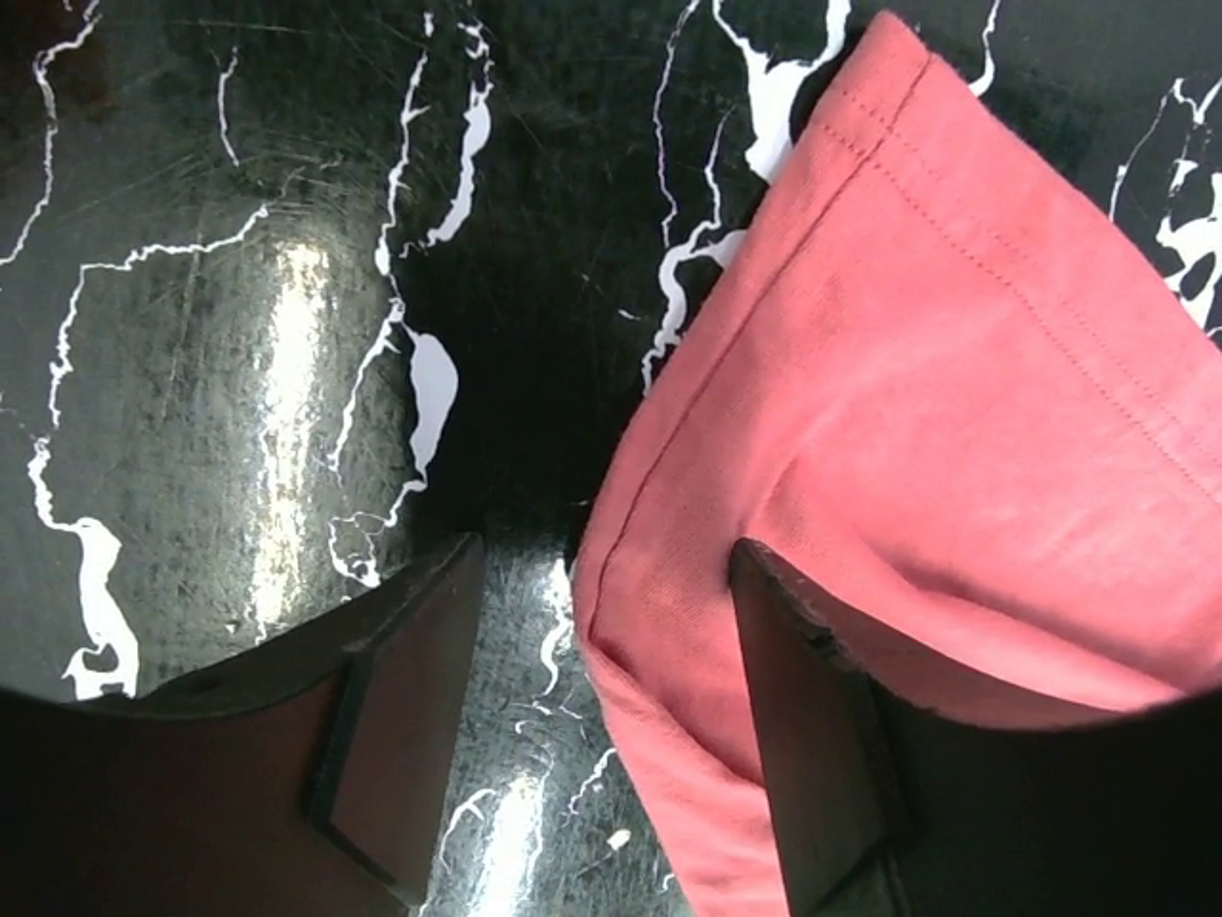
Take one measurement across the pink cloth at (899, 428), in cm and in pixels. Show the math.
Physical size ≈ 13.7 cm
Edges: (575, 601), (1165, 287)
Size in the image = √((1165 − 575)² + (601 − 287)²) = 668 px
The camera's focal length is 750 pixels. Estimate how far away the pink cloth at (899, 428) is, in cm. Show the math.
Distance = focal length × physical size ÷ size in the image = 750 × 13.7 ÷ 668 = 15.4 cm
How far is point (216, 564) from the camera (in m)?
0.146
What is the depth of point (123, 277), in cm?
12.5
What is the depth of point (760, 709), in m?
0.123
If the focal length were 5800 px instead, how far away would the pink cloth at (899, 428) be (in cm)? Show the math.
Distance = focal length × physical size ÷ size in the image = 5800 × 13.7 ÷ 668 = 119.0 cm
